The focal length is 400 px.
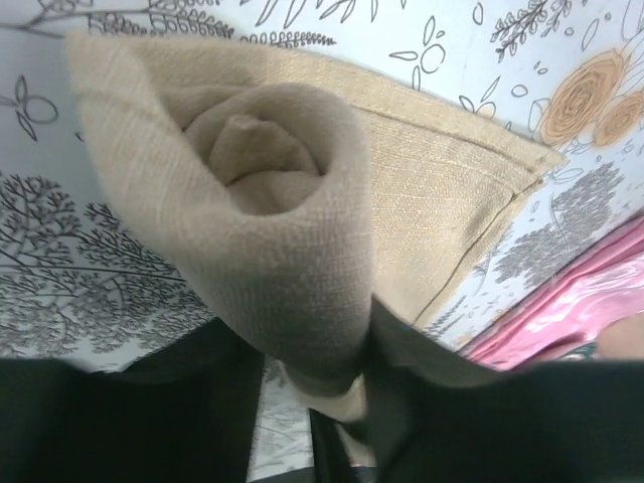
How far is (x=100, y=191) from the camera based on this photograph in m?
0.095

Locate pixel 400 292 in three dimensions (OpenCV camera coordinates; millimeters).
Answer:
(42, 23, 193)

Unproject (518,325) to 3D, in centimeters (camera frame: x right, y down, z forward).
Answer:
(15.9, 6.2, 30.5)

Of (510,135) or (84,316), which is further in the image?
(510,135)

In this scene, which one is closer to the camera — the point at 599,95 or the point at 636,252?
the point at 599,95

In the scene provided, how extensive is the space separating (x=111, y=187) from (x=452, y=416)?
0.226 feet

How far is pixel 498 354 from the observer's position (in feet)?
1.078

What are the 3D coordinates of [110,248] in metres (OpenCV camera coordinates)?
(-0.056, 0.001, 0.108)

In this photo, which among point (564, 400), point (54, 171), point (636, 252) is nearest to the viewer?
point (564, 400)

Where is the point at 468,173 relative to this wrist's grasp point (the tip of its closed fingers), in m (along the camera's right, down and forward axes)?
(0.060, -0.045, 0.001)

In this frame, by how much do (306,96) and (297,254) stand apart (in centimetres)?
3.7

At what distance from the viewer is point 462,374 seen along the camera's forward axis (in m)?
0.067

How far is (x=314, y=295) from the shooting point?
83 millimetres

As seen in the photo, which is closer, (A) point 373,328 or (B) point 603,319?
(A) point 373,328

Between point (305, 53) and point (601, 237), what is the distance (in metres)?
0.282

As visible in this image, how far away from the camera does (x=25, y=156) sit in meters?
0.083

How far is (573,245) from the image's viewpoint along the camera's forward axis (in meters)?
0.265

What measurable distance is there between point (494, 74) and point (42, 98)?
4.86 inches

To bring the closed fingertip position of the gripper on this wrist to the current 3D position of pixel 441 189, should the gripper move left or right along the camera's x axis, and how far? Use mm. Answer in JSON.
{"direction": "right", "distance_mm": 50}

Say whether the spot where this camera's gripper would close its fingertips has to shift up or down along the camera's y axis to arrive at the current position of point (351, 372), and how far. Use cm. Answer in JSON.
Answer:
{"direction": "down", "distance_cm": 1.9}

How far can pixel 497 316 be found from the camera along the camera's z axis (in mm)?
303

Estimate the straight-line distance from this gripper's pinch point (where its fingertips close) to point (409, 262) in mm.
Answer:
52

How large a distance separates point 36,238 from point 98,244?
0.045 ft

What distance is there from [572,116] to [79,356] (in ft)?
0.681

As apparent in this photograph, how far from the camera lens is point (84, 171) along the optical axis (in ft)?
0.296

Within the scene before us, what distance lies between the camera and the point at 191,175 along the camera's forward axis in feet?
0.249

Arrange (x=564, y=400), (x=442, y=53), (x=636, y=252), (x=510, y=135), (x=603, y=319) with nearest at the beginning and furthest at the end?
(x=564, y=400) < (x=442, y=53) < (x=510, y=135) < (x=636, y=252) < (x=603, y=319)
